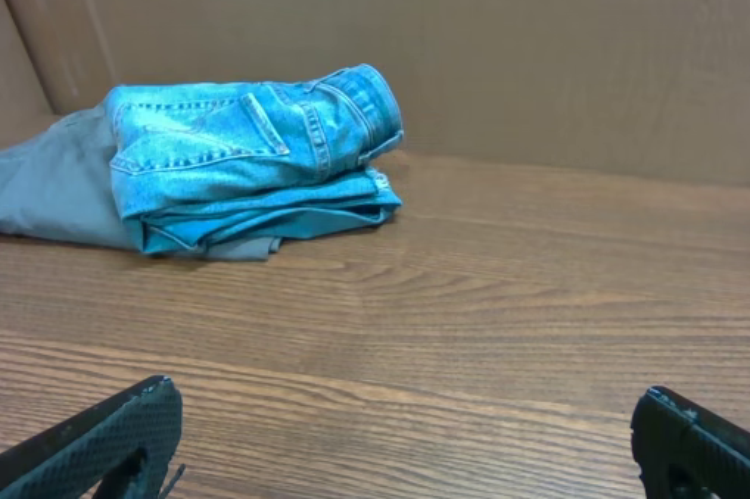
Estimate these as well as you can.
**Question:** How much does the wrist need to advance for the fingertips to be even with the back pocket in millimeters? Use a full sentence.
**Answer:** Depth-wise, along the approach, the back pocket lies in front of the fingers by 331 millimeters.

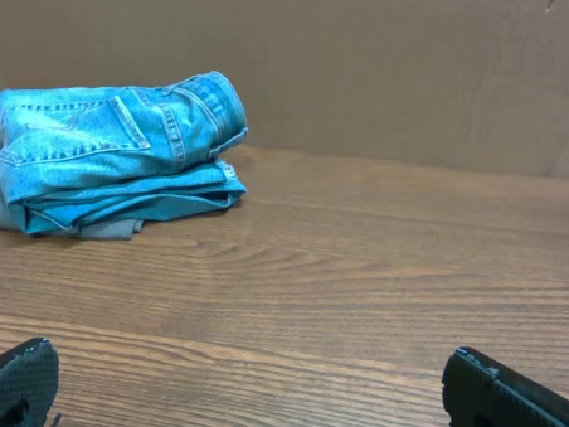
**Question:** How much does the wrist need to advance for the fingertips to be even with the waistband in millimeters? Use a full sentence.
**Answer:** Depth-wise, along the approach, the waistband lies in front of the fingers by 376 millimeters.

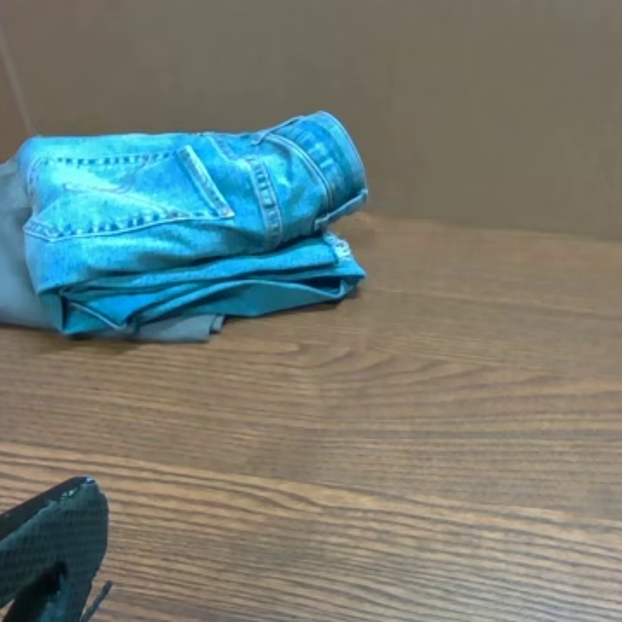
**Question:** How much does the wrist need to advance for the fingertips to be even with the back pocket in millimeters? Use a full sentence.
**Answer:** Depth-wise, along the approach, the back pocket lies in front of the fingers by 330 millimeters.

